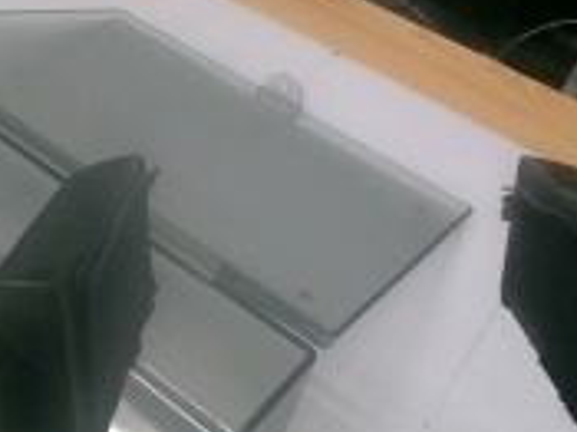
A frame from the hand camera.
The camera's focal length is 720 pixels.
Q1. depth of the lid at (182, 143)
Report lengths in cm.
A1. Maybe 27.0cm.

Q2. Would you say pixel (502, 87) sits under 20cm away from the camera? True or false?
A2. false

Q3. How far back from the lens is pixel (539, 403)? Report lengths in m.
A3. Close to 0.215m.

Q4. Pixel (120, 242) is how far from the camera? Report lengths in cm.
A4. Depth: 8.3cm.

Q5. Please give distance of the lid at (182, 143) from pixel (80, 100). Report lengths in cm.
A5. Close to 4.6cm.

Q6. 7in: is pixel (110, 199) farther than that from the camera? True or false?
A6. false

